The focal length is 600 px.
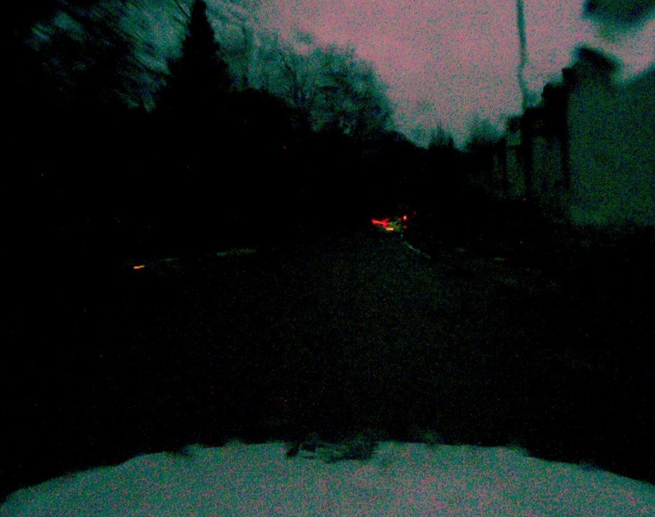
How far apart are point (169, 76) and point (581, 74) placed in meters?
12.4

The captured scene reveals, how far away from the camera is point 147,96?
46.6ft

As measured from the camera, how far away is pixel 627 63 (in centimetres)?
1801

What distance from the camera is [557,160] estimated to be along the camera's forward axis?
1990 centimetres

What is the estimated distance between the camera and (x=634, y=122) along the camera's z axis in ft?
59.1

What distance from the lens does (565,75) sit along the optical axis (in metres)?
17.7

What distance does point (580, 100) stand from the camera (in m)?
17.6

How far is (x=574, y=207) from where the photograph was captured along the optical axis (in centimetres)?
1835

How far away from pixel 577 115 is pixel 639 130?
1.85 metres

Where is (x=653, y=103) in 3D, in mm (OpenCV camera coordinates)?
(9786, -4613, 17927)

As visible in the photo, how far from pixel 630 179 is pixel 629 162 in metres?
0.53

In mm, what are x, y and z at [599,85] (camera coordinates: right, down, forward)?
(8277, -5210, 18131)

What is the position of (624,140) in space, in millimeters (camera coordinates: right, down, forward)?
(8953, -3516, 18061)

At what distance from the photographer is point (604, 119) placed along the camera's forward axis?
18135mm

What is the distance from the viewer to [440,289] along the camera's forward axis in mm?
12532
